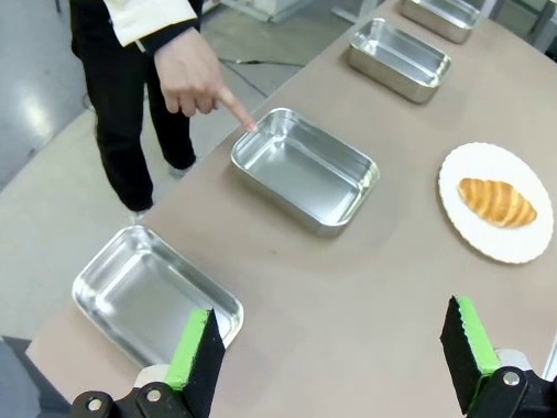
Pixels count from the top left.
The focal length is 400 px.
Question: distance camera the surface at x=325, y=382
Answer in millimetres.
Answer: 445 millimetres

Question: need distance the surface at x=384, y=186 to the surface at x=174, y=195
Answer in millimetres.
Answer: 310 millimetres

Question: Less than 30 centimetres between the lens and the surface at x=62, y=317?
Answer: Nope

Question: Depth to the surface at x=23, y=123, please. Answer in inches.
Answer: 66.7 inches

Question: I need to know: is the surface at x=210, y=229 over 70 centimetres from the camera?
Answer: Nope

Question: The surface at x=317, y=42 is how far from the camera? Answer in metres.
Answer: 2.077 metres

